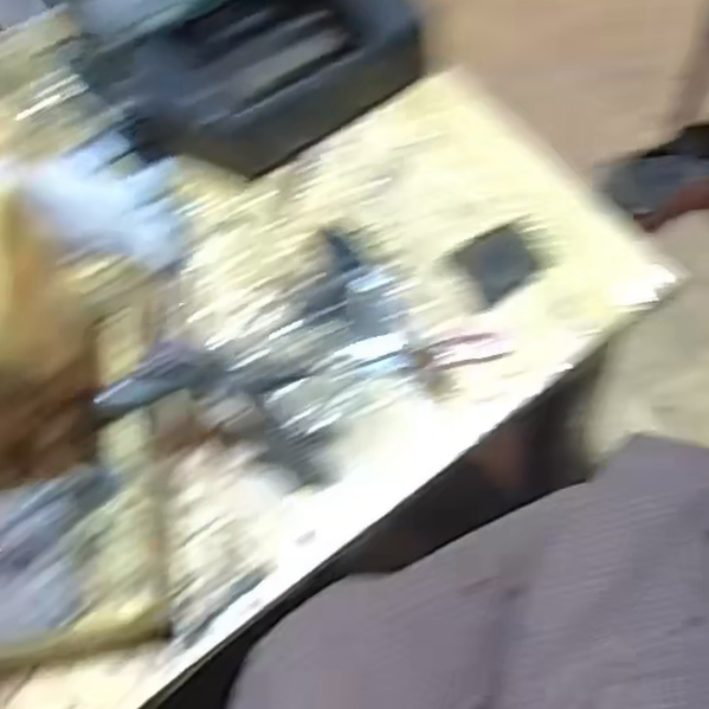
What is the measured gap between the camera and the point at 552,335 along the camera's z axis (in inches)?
19.70

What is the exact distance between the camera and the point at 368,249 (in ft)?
1.80

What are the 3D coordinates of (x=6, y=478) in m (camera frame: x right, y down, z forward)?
(-0.181, 0.066, 0.463)

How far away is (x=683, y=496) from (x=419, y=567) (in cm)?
17.6

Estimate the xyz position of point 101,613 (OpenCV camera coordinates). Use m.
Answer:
(-0.121, 0.126, 0.420)

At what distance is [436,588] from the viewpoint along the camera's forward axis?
49.5 cm

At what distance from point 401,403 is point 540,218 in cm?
15.7

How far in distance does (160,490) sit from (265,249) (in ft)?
0.56

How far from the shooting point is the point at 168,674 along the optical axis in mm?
461

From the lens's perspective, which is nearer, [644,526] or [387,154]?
[644,526]

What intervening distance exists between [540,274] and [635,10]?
1026 mm

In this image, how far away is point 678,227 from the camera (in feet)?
3.41

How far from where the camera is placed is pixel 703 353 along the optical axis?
1.00m

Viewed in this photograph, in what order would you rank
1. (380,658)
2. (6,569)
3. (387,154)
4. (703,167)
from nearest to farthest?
(6,569)
(380,658)
(387,154)
(703,167)

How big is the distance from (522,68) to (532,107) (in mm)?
74

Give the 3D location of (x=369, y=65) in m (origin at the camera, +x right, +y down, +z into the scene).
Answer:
(0.013, -0.210, 0.587)

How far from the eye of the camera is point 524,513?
518mm

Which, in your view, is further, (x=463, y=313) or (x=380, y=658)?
(x=463, y=313)

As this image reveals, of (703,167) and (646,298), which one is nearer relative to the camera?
(646,298)

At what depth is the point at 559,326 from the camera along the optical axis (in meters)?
0.50

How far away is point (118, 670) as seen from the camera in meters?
0.46

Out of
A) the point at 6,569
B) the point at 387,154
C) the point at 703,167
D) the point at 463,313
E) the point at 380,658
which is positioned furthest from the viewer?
the point at 703,167

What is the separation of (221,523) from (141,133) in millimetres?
280
